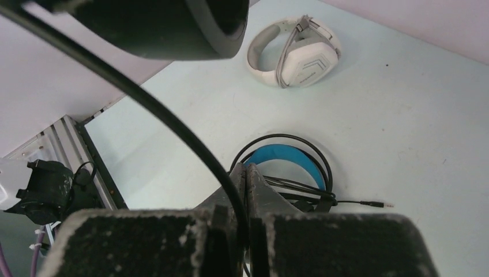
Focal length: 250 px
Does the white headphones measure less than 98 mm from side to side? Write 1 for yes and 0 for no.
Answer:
0
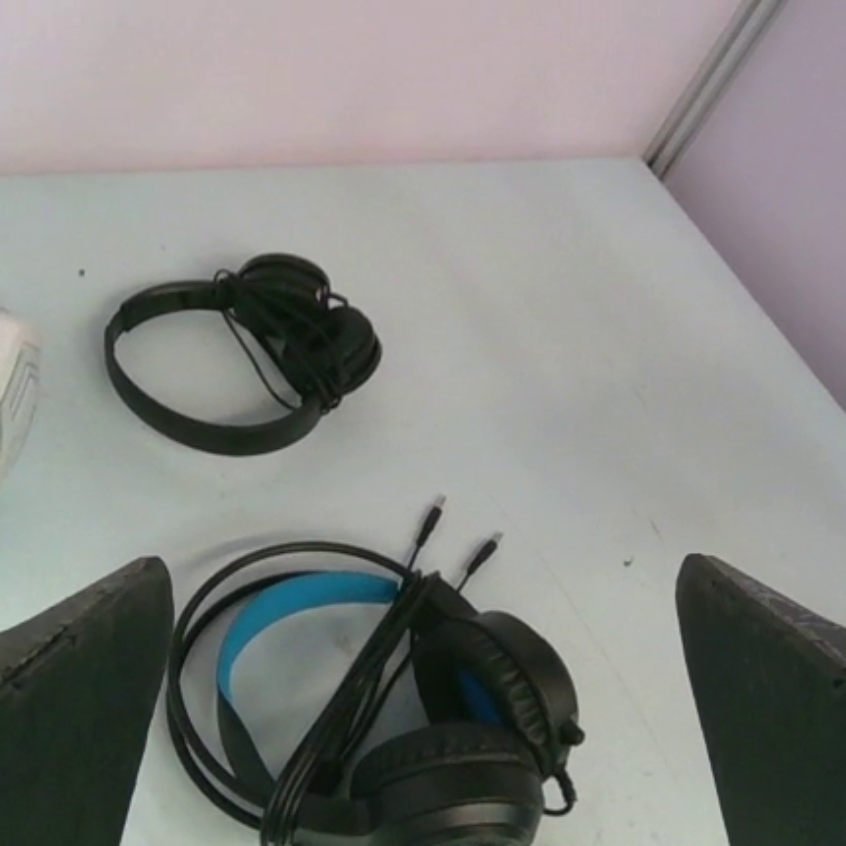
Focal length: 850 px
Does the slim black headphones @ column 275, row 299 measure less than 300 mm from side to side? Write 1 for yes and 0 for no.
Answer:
1
